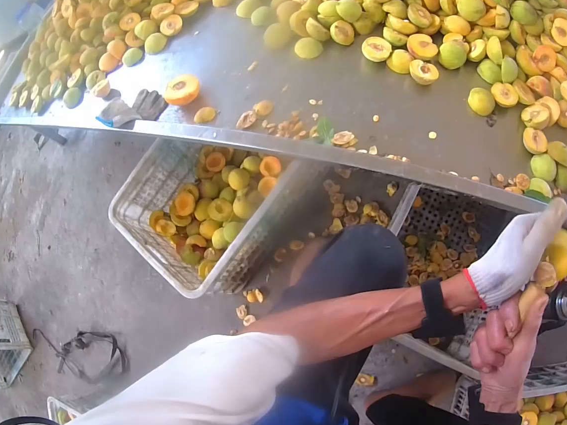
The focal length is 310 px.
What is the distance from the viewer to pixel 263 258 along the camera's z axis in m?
0.86

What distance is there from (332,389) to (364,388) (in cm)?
44.5

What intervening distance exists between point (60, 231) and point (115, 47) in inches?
33.82

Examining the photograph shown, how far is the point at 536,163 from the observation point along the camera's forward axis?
422 millimetres

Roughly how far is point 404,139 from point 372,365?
63.2cm

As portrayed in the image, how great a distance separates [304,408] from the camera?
0.38 metres

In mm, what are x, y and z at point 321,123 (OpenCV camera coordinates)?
(66, -158, 519)

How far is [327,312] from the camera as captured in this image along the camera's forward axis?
0.32 metres

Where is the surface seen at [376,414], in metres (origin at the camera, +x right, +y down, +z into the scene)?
(0.244, 0.547, 0.669)

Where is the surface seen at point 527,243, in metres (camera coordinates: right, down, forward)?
(0.233, 0.028, 0.224)

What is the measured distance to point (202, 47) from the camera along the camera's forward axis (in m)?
0.65

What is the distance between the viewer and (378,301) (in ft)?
0.99

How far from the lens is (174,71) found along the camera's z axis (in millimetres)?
643

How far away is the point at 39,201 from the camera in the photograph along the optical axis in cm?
117.4

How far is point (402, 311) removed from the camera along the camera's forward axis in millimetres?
289
